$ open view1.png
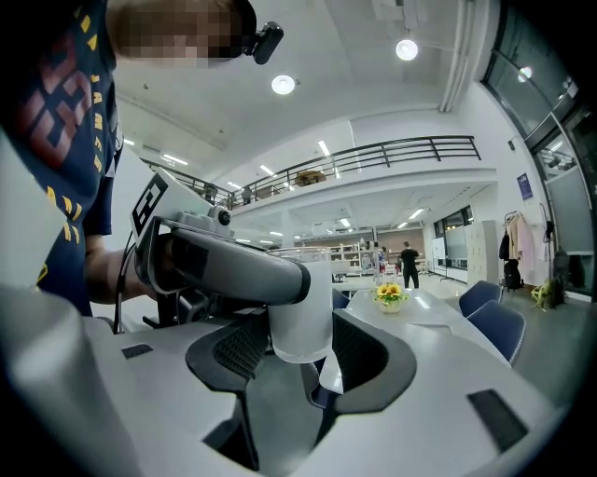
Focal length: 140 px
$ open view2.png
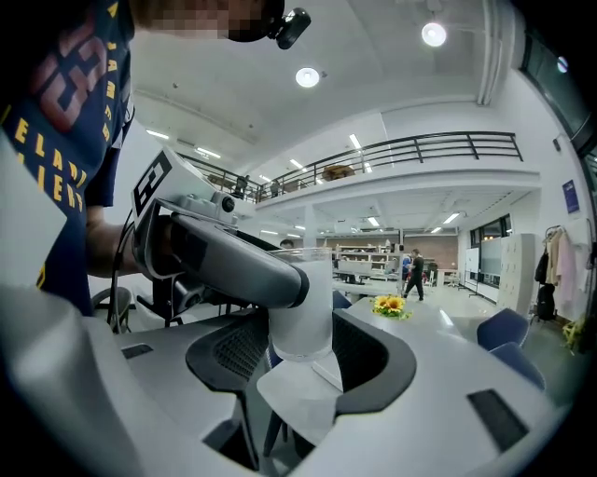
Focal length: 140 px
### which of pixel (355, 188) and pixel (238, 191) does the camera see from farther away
Pixel (238, 191).

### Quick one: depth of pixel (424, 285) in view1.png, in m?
3.96 m.

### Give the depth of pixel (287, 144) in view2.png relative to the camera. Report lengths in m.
4.69 m.

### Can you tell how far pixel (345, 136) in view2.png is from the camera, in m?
4.47 m.

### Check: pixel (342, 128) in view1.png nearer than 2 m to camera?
No.

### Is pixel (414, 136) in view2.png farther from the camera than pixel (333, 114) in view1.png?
No.

